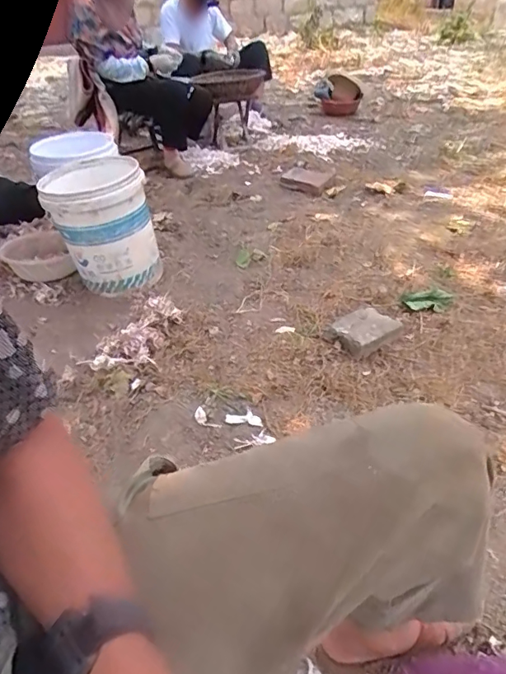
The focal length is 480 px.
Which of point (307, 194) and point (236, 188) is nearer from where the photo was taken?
point (307, 194)

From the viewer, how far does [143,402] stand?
1.177 metres

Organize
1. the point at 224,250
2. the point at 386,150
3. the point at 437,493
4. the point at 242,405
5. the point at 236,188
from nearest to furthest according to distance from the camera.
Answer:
the point at 437,493
the point at 242,405
the point at 224,250
the point at 236,188
the point at 386,150

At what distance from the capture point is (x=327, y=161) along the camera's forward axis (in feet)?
8.066

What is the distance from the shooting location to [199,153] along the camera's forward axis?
257.4cm

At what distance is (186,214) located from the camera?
1.994 meters

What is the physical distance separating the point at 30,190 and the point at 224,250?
0.940 meters

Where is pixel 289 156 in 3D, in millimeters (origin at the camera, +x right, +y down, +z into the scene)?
(199, -984, 2589)

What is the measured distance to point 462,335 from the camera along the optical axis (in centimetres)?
127.3

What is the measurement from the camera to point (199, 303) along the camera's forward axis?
1.495 meters

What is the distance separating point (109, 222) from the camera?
1.391m

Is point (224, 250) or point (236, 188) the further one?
point (236, 188)

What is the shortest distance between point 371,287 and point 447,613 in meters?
1.018

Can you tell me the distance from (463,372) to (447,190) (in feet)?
3.687

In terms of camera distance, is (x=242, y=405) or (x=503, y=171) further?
(x=503, y=171)

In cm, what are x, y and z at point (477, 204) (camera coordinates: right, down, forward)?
(89.4, -52.7, 189.5)

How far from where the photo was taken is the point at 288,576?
0.348 meters

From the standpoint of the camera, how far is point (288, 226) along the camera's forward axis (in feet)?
6.079

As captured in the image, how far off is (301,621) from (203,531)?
0.307ft

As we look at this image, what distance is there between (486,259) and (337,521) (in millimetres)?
1414

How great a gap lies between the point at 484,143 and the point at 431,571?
2.599 m

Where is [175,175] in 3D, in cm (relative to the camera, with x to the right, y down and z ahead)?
(-41.3, -85.8, 252.1)

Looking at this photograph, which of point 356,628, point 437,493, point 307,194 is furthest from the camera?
point 307,194
